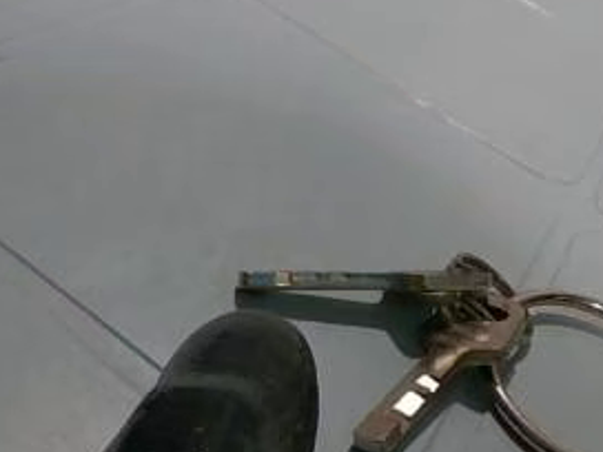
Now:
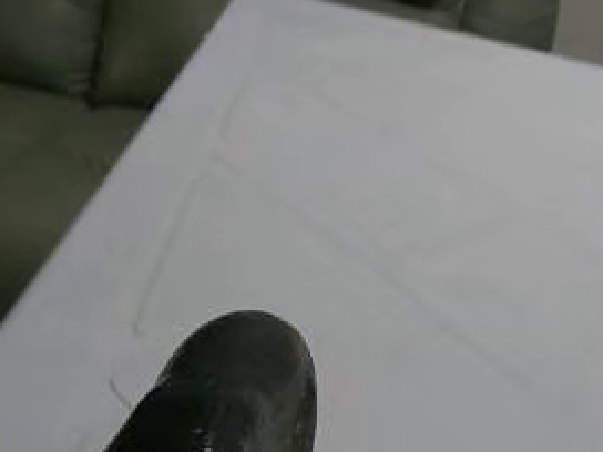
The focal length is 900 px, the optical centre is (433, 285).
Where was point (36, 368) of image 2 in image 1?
out of view
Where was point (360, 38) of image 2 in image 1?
out of view
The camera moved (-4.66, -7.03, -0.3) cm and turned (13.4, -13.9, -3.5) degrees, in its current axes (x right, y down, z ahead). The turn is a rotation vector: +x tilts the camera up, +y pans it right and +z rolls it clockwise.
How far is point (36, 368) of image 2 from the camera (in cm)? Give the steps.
In image 1: out of view, so can't triangulate
Depth ≈ 21.7 cm
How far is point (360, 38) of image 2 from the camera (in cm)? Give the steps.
In image 1: out of view, so can't triangulate
Depth ≈ 63.3 cm
